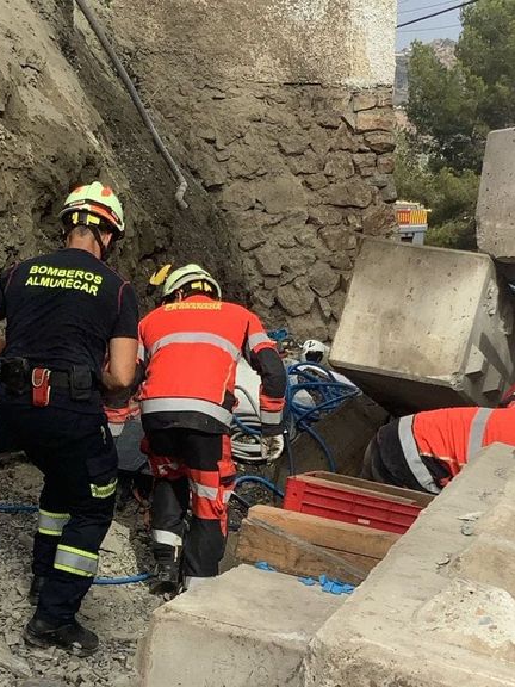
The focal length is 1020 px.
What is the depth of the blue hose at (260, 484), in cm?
568.8
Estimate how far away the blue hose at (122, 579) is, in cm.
446.7
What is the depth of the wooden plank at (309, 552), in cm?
304.1
